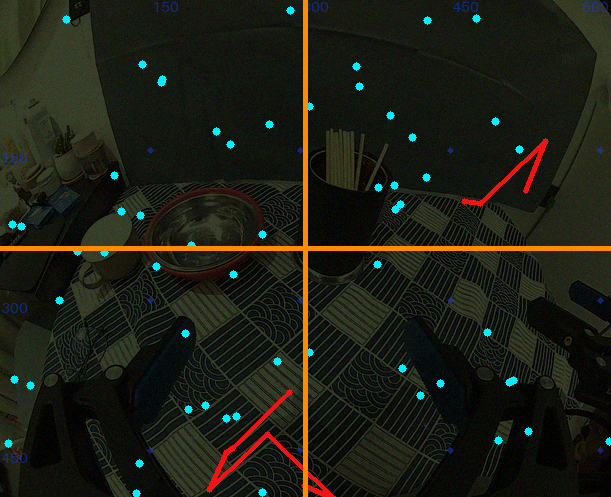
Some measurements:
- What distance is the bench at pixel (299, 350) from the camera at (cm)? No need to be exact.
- About 31 cm.
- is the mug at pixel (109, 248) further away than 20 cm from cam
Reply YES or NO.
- YES.
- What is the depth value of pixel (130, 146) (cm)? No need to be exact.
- About 43 cm.
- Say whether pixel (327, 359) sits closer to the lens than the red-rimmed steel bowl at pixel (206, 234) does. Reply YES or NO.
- YES.
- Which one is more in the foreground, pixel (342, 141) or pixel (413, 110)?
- Pixel (342, 141).
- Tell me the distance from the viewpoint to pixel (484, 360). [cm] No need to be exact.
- About 30 cm.
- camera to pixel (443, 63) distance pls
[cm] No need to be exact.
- About 32 cm.
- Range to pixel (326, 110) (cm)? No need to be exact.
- About 41 cm.
